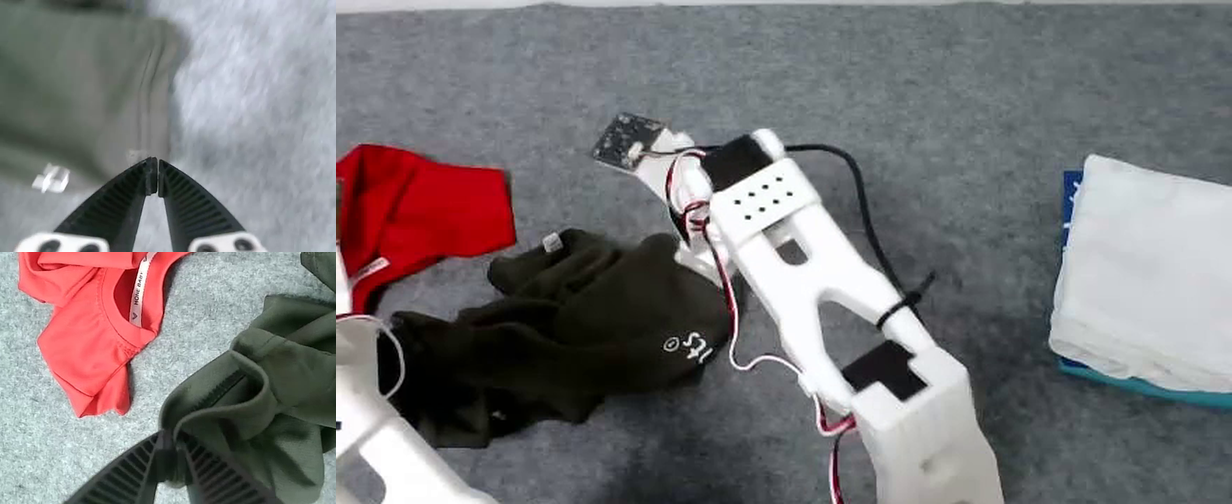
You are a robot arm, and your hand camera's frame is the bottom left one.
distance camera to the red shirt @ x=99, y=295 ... 24.7cm.
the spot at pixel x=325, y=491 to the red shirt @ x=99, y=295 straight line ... 21.3cm.
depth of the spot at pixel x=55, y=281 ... 24.8cm.
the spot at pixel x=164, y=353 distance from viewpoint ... 26.0cm.
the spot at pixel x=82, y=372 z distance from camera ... 26.0cm.
